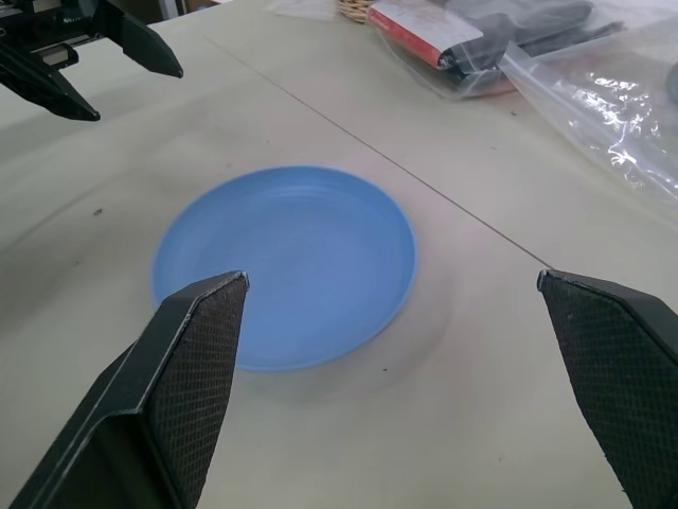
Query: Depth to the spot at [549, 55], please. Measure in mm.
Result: 452mm
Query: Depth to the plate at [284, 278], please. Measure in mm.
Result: 314mm
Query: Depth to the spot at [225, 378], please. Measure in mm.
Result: 86mm
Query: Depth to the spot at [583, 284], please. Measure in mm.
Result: 85mm
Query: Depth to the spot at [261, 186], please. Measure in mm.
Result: 366mm
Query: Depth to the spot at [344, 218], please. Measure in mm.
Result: 348mm
